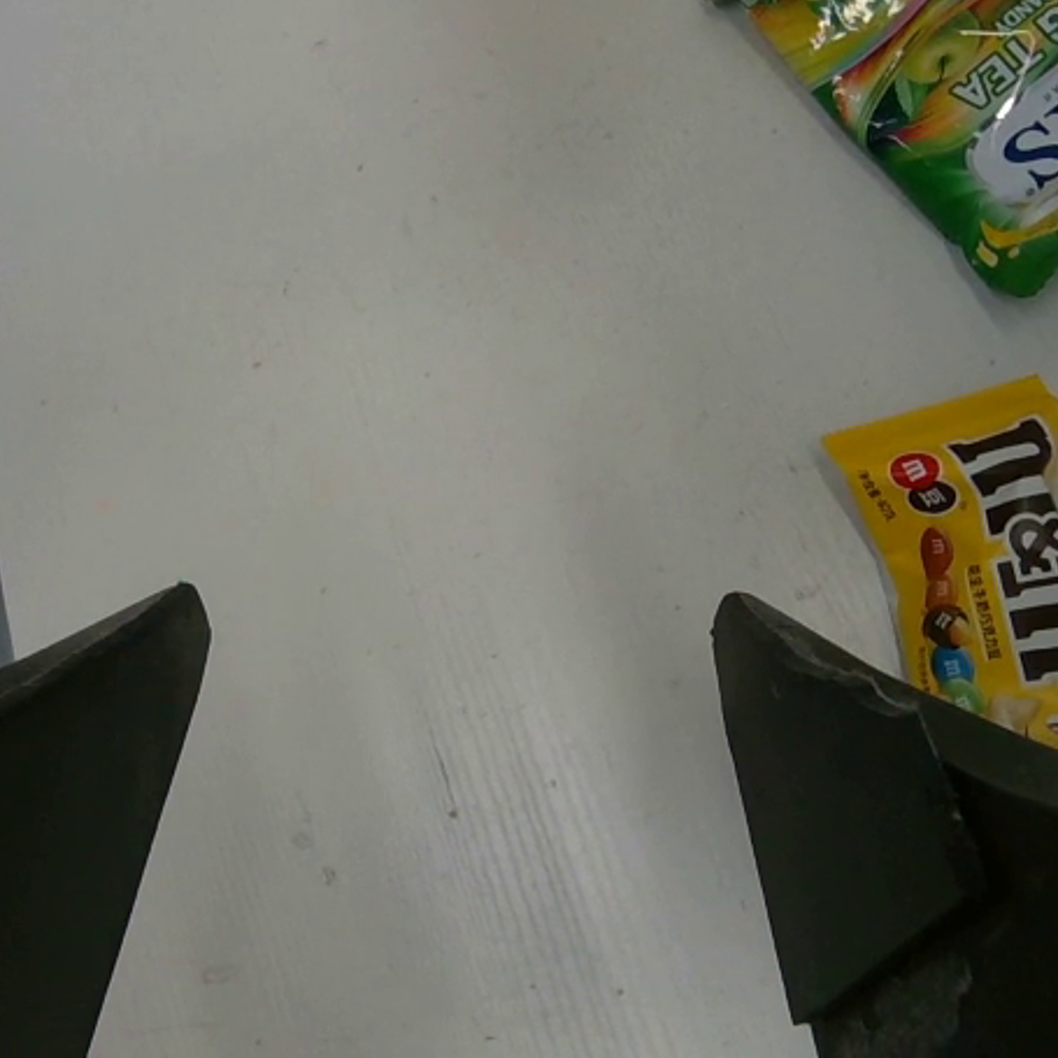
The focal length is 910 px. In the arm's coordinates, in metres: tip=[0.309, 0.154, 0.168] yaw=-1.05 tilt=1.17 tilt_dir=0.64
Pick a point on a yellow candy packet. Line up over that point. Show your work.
Yellow candy packet: at (1003, 633)
Where the gripper would land: (598, 686)
Error right in the image ≈ 0.114 m
Error up in the image ≈ 0.010 m
Image right, in the arm's axes = (cos(yaw), sin(yaw)) = (cos(-1.05), sin(-1.05)) = (0.498, -0.867)
Image up, in the arm's axes = (-sin(yaw), cos(yaw)) = (0.867, 0.498)
Move = error right × image right + error up × image up = 0.114 × (0.498, -0.867) + 0.010 × (0.867, 0.498) = (0.065, -0.094) m
Target = tip + move = (0.309, 0.154) + (0.065, -0.094) = (0.374, 0.060) m
Length of the move = √(0.065² + (-0.094)²) = 0.114 m
Lined up before moving (within 0.02 m)? 0.114 ≥ 0.02, so no
